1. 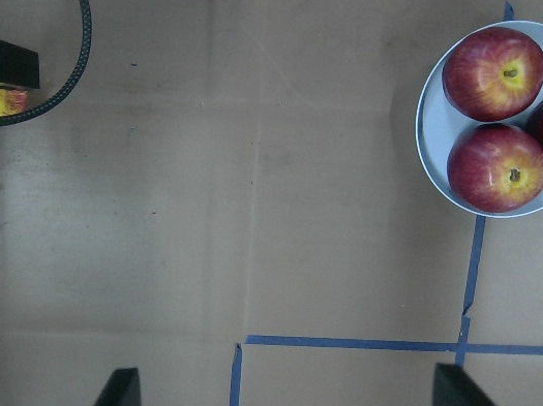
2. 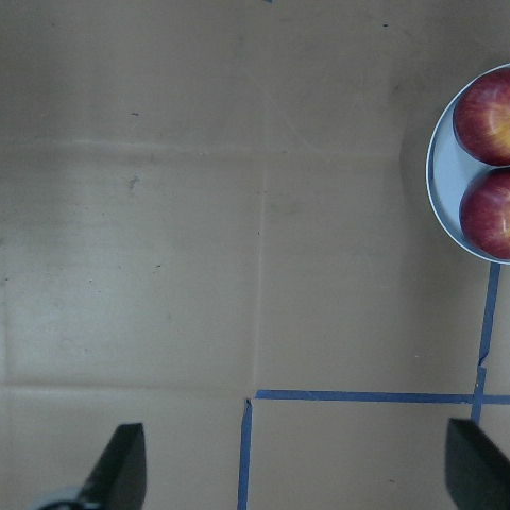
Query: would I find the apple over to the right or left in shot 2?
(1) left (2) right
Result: 2
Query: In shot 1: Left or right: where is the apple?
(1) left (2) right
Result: 2
